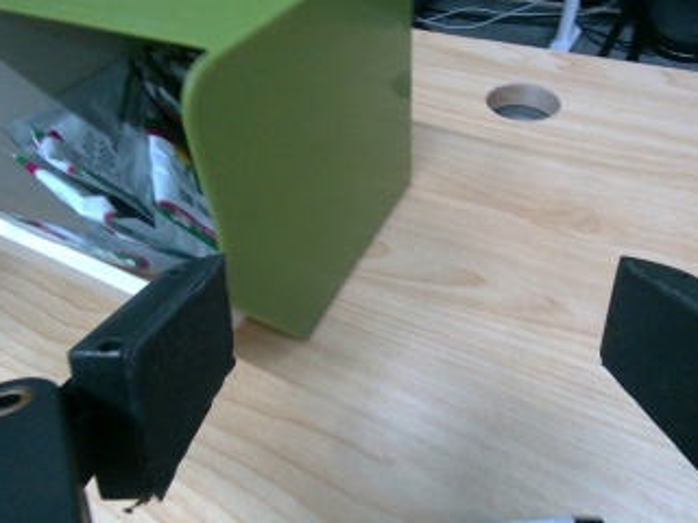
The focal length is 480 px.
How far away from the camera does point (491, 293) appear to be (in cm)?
21.8

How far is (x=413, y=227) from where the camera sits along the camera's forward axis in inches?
9.85

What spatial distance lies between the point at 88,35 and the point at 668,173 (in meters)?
0.307

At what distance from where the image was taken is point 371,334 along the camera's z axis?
0.685 feet

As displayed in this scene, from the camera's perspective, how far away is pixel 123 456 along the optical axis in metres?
0.066

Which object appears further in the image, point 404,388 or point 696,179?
point 696,179

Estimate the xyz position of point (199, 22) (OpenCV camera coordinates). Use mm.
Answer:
(-40, -64, 128)

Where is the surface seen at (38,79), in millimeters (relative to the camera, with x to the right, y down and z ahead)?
(-131, -77, 204)

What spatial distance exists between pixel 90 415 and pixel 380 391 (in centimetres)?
13.9

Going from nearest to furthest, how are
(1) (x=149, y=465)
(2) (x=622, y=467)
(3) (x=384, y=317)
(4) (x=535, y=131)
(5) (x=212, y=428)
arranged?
(1) (x=149, y=465) < (2) (x=622, y=467) < (5) (x=212, y=428) < (3) (x=384, y=317) < (4) (x=535, y=131)

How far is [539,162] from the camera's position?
0.910 feet

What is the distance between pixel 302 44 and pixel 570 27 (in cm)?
175.2

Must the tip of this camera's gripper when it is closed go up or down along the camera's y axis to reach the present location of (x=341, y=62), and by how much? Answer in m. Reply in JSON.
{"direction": "up", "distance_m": 0.076}

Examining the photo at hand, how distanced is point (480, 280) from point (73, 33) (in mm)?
213

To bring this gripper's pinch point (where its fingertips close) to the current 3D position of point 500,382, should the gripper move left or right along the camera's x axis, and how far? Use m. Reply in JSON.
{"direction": "right", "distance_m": 0.047}

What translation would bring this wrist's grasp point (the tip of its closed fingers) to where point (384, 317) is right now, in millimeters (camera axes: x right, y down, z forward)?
(3, 19, 103)

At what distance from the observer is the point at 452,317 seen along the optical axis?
211 mm

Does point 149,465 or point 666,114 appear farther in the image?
point 666,114

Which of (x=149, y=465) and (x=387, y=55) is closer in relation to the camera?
(x=149, y=465)

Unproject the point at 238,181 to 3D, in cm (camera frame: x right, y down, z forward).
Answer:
(-3.0, -2.2, 13.3)

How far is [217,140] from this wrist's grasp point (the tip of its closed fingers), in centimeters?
6.0

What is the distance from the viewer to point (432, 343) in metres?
0.203

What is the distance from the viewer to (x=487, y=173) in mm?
275

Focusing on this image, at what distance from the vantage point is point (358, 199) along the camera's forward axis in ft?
0.699

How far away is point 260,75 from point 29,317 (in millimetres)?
183

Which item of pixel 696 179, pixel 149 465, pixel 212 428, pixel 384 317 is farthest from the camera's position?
pixel 696 179

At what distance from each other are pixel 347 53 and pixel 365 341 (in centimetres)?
11.6
